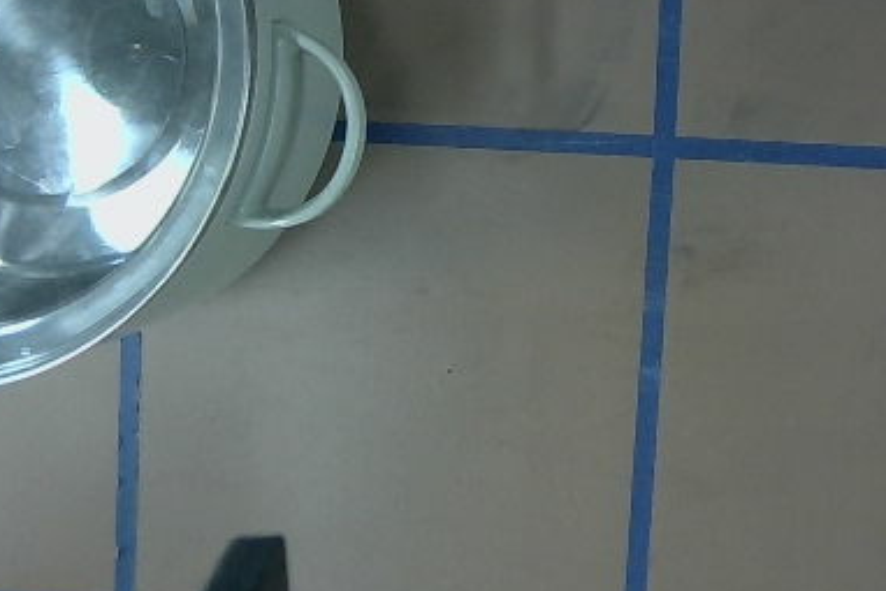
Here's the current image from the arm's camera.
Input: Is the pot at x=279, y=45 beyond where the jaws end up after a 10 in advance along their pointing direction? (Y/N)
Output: N
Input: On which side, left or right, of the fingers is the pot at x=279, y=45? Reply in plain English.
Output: That's left.
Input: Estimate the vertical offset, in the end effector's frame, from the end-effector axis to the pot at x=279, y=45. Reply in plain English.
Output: Just 3 in up.
